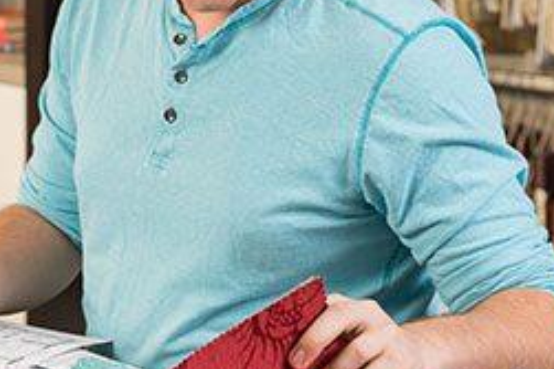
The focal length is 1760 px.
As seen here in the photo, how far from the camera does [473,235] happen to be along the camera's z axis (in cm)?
164

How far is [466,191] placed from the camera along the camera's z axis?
1663mm

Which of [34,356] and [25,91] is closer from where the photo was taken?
[34,356]

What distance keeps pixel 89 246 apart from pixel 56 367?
28 cm

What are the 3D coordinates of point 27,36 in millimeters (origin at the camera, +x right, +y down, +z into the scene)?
(-558, -330, 3920)

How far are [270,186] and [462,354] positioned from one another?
0.33 metres

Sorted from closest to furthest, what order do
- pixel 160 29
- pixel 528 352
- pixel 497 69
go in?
1. pixel 528 352
2. pixel 160 29
3. pixel 497 69

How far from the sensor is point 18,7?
4.75 metres

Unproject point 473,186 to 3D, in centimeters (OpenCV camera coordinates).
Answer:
(18, 0, 167)

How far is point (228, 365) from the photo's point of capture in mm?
1383

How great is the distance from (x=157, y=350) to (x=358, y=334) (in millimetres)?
472

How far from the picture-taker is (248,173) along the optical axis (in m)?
1.77

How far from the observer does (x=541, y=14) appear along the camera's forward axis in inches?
140

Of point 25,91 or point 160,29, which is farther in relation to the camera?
point 25,91

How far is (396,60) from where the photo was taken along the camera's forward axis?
5.64ft

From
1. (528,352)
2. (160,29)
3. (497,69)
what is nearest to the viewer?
(528,352)

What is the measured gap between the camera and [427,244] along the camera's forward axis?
1.68 m

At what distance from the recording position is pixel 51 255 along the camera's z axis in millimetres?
2055

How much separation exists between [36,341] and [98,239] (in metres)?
0.17

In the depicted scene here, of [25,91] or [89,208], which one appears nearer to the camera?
[89,208]

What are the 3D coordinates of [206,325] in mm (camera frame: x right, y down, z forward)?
(-72, 144, 1811)

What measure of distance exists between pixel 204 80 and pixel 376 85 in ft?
0.65

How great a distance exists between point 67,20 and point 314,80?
404mm
